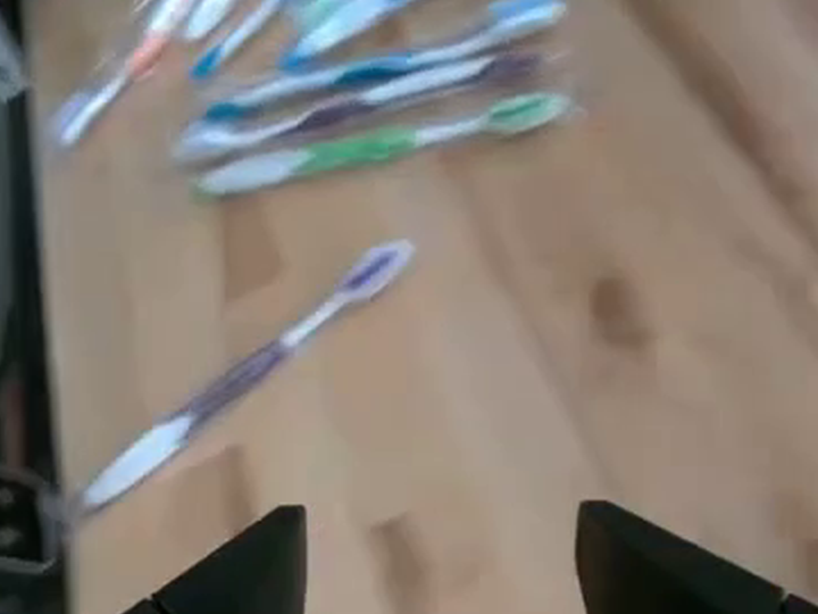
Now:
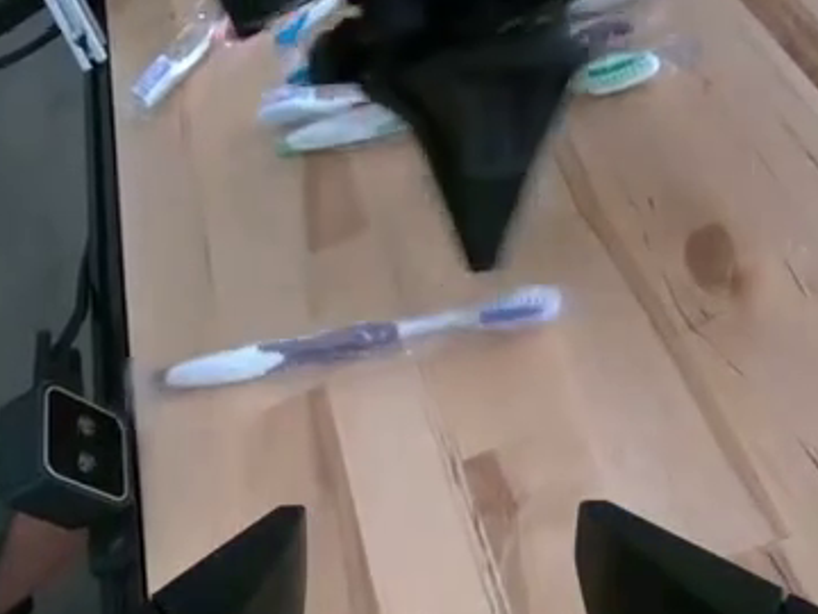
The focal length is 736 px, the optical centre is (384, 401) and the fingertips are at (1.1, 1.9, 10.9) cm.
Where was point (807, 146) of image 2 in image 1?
[709, 194]
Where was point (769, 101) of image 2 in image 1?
[673, 145]
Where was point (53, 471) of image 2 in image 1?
out of view
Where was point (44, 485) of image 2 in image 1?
out of view
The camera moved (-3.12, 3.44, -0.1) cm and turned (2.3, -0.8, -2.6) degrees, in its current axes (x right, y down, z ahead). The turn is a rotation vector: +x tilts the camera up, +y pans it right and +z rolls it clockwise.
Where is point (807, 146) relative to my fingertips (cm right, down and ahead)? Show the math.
Match in image 1: (709, 194)
Lens distortion: small
Without the rotation = (709, 194) rotated by (-2.3, 0.8, 2.6) degrees = (726, 239)
Parallax in y = 239 − 146 = 93 px
Pixels from centre = 239 − 401 = -162 px
Depth = (focal length × move down − pixels from centre × move ahead) / parallax = (736 × 3.44 − (-162) × (-0.1)) / 93 = (2531.84 − 16.2) / 93 = 2515.64 / 93 = 27.0 cm
Right of the camera ≈ 15.7 cm
Down from the camera ≈ -9.4 cm
Offset = (right, down, depth) − fingertips = (15.7, -9.4, 27.0) − (1.1, 1.9, 10.9) = (14.6, -11.3, 16.1) cm
Between the fingers? no
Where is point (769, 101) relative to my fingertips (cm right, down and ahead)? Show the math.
Match in image 1: (673, 145)
Lens distortion: small
Without the rotation = (673, 145) rotated by (-2.3, 0.8, 2.6) degrees = (692, 190)
Parallax in y = 190 − 101 = 89 px
Pixels from centre = 190 − 401 = -211 px
Depth = (focal length × move down − pixels from centre × move ahead) / parallax = (736 × 3.44 − (-211) × (-0.1)) / 89 = (2531.84 − 21.1) / 89 = 2510.74 / 89 = 28.2 cm
Right of the camera ≈ 14.9 cm
Down from the camera ≈ -11.6 cm
Offset = (right, down, depth) − fingertips = (14.9, -11.6, 28.2) − (1.1, 1.9, 10.9) = (13.8, -13.5, 17.3) cm
Between the fingers? no
